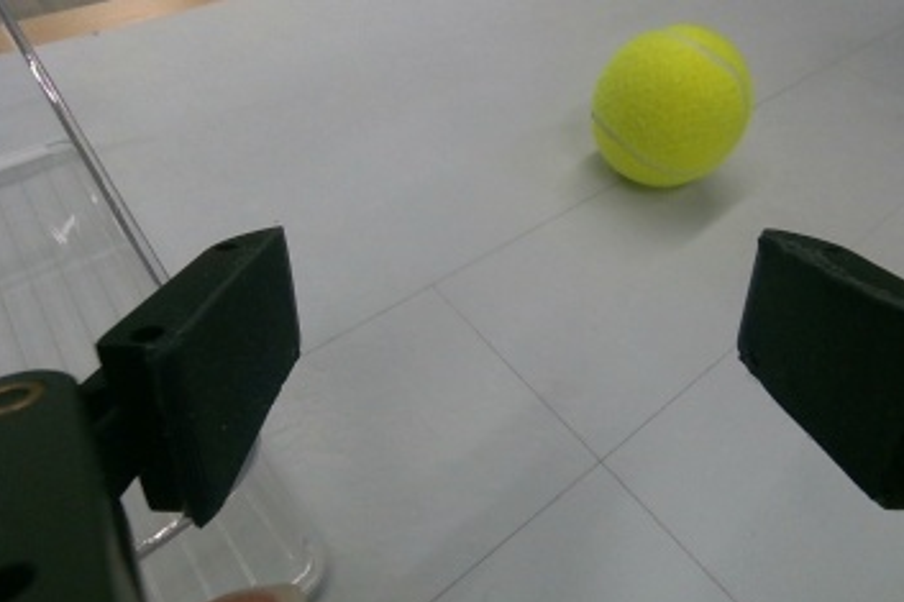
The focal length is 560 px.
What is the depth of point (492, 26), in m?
0.360
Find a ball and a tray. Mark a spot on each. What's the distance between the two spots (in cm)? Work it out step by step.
Ball: at (672, 106), depth ≈ 21.6 cm
Tray: at (44, 242), depth ≈ 22.5 cm
Offset across the image ≈ 25.8 cm
Depth offset = 22.5 - 21.6 = 0.9 cm
Straight-line distance = √(offset across the image² + depth offset²) = √(25.8² + 0.9²) = 25.8 cm
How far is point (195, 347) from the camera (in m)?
0.070
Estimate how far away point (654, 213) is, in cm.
24.9
